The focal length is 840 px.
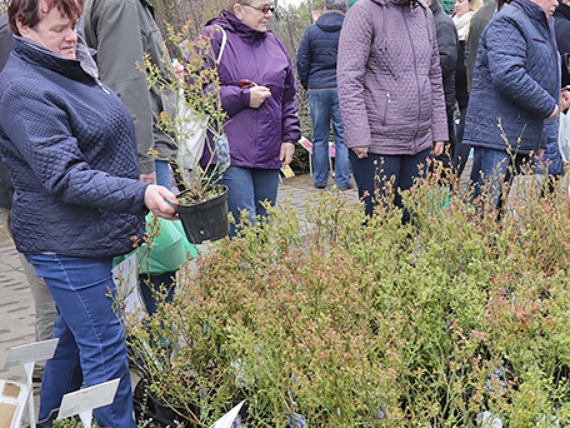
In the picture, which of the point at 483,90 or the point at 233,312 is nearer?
the point at 233,312

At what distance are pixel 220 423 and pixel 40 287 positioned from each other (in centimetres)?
186

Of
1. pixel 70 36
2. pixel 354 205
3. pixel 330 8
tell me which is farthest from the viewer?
pixel 330 8

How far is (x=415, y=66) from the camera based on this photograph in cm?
439

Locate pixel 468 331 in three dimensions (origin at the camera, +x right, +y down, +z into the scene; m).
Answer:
(0.63, 0.40, 2.86)

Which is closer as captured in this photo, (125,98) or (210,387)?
(210,387)

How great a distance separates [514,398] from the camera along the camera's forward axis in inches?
87.4

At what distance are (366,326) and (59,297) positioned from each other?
3.48ft

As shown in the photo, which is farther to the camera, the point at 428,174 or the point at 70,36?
the point at 428,174

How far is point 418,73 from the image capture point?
4408 millimetres

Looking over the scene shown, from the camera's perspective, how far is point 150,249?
11.6 feet

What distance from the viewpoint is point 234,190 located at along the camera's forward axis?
4453 millimetres

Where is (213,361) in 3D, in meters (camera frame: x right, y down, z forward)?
(-0.26, 0.54, 3.15)

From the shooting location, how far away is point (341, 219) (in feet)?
11.7

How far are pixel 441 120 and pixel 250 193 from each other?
112 cm

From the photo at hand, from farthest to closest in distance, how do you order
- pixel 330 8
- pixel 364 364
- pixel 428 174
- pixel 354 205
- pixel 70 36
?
pixel 330 8
pixel 428 174
pixel 354 205
pixel 70 36
pixel 364 364

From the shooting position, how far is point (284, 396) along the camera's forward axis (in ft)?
8.96

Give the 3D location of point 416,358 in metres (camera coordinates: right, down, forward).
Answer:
(0.43, 0.48, 2.75)

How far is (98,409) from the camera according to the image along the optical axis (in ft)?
10.2

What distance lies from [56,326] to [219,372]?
27.2 inches

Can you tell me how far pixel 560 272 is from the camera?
118 inches

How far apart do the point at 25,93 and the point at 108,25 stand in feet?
3.46

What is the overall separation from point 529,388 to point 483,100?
8.91 feet
